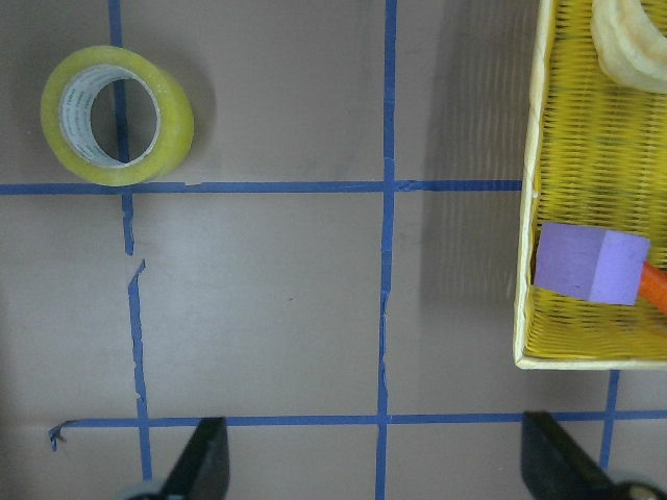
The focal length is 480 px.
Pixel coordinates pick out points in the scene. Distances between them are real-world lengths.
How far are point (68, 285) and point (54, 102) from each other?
0.567 feet

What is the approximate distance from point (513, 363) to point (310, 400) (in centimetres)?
20.7

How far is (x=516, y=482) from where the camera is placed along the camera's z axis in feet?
1.663

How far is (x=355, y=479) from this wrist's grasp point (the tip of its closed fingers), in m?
0.386

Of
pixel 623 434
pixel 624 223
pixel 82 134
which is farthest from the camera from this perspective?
pixel 623 434

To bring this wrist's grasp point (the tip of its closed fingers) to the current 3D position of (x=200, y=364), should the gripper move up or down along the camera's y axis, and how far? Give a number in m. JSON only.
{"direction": "down", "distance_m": 0.053}

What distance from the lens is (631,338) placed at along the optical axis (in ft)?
1.447

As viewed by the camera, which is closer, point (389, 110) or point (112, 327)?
point (389, 110)

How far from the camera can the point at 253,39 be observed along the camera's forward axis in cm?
42.5

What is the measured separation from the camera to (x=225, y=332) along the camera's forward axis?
0.472 metres

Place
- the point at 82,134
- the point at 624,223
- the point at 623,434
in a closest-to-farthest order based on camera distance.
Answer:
the point at 82,134
the point at 624,223
the point at 623,434

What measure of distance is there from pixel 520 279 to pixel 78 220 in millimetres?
398

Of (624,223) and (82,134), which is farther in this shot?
(624,223)

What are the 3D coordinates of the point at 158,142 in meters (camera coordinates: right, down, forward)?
(-0.143, -0.089, 0.393)

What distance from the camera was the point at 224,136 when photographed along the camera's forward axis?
44.0 centimetres

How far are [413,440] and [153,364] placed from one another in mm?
272

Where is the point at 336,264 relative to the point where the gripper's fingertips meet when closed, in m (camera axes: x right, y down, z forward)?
(-0.011, -0.046, 0.301)

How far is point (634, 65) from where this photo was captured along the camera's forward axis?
383 millimetres

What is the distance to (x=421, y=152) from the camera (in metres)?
0.445

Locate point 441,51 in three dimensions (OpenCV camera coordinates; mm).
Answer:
(95, -178, 429)

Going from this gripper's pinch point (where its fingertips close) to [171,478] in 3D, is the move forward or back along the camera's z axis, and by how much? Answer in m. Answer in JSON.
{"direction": "back", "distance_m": 0.048}

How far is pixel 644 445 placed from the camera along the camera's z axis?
19.77 inches

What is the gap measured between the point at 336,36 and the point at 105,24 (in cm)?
20.2

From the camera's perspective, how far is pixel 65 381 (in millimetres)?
479

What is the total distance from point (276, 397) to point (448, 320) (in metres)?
0.187

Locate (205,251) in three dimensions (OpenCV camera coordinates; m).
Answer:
(-0.122, 0.000, 0.458)
